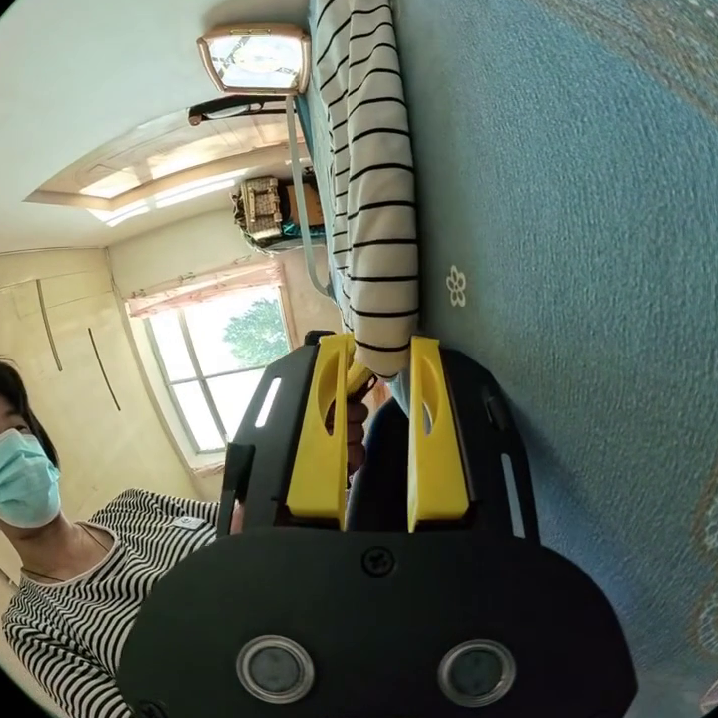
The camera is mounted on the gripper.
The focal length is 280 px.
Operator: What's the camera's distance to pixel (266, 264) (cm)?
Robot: Approximately 303.9 centimeters
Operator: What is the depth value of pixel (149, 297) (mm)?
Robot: Approximately 2937 millimeters
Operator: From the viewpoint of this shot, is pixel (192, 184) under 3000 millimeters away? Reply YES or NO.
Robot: YES
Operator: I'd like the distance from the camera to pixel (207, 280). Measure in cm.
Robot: Approximately 299.4 centimeters
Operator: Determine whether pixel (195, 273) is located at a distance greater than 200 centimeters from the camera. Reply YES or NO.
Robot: YES
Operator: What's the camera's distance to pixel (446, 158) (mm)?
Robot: Approximately 106 millimeters
